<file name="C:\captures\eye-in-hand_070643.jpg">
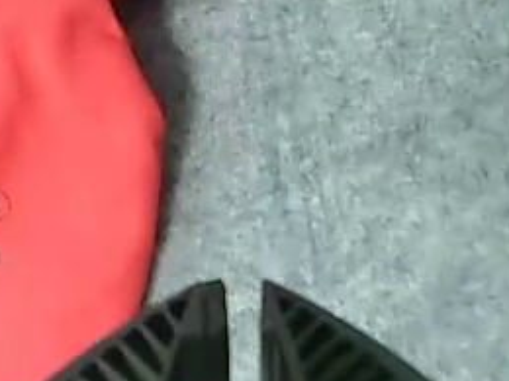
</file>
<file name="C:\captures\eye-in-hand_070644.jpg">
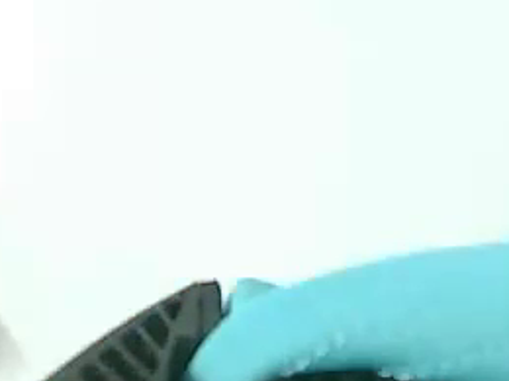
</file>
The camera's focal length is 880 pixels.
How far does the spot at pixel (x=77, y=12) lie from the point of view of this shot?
499 mm

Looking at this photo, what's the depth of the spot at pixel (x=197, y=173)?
538 mm

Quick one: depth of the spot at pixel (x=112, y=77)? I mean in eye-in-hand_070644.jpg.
514 mm

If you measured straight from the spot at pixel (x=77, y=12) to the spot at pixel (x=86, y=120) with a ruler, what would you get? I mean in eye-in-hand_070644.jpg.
65 mm

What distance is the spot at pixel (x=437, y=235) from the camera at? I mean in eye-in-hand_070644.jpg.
544 mm

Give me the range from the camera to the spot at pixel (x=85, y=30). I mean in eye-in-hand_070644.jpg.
503 mm

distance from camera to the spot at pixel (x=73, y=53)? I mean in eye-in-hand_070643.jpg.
265 mm

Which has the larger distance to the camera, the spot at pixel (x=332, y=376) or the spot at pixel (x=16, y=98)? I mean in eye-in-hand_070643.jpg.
The spot at pixel (x=16, y=98)

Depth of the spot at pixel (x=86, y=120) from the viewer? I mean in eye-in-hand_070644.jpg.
527 mm

